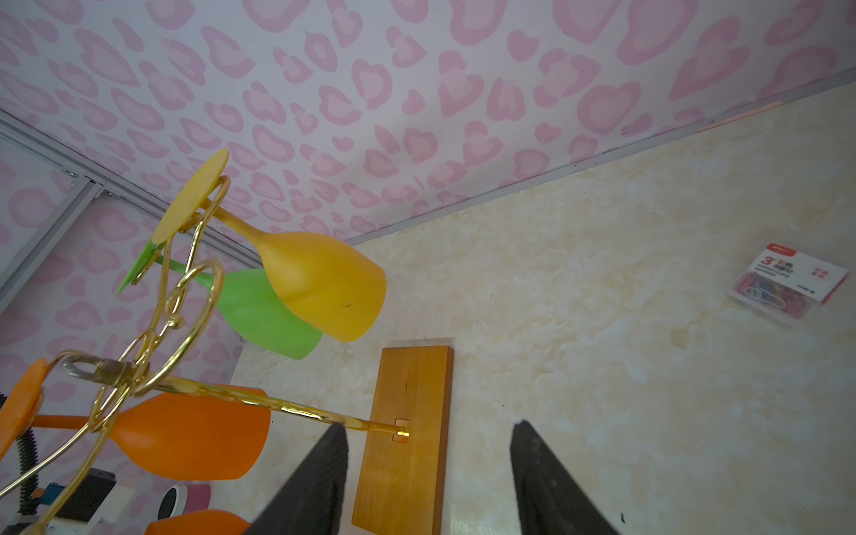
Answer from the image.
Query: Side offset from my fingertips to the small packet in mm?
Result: 313 millimeters right
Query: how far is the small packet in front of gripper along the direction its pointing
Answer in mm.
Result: About 158 millimeters
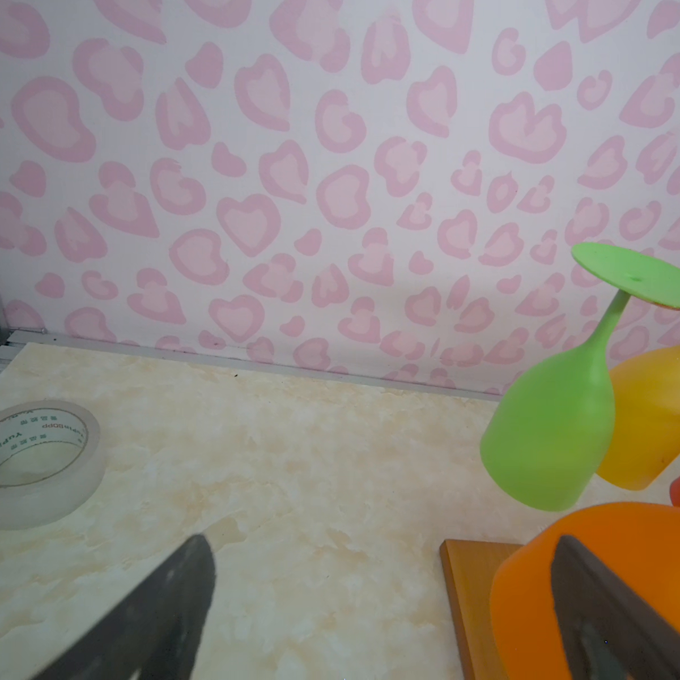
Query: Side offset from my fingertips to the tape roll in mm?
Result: 340 millimeters left
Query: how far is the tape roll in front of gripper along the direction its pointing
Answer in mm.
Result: About 227 millimeters
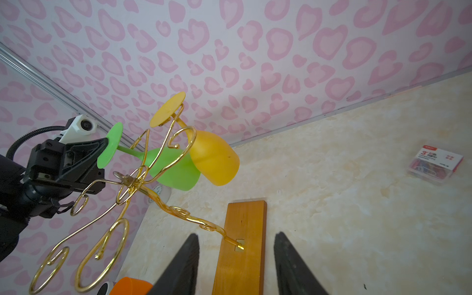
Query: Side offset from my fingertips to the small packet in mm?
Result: 359 millimeters right
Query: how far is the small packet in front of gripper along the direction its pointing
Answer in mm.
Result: About 189 millimeters
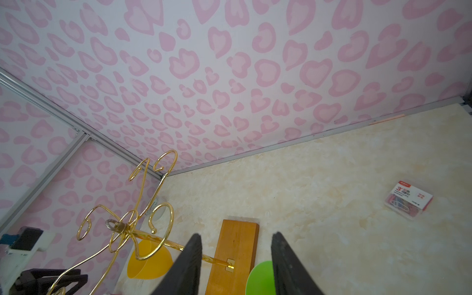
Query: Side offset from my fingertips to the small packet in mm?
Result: 335 millimeters right
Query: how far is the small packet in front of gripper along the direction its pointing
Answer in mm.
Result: About 173 millimeters
